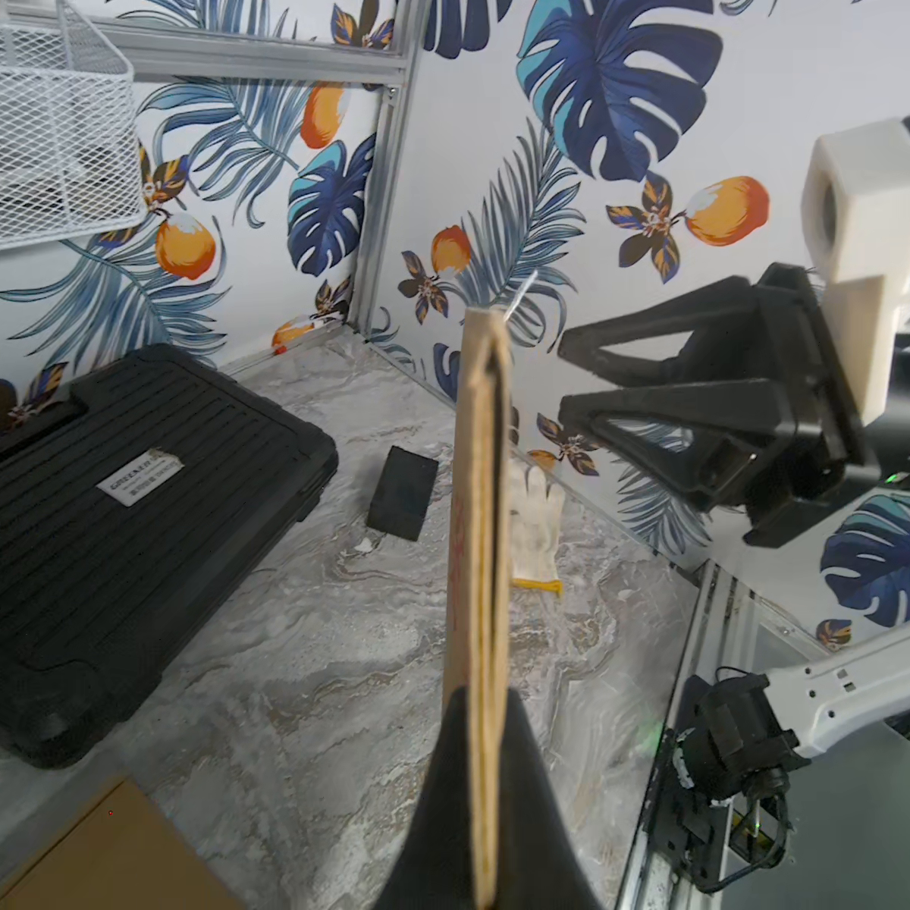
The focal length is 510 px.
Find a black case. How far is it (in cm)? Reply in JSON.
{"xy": [32, 536], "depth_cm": 43.2}
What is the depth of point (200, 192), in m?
0.606
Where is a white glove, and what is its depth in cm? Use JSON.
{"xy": [533, 513], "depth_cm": 75.1}
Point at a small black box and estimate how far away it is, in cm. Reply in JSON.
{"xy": [402, 492], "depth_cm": 65.9}
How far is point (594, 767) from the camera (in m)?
0.534
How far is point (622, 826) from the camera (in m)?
0.503
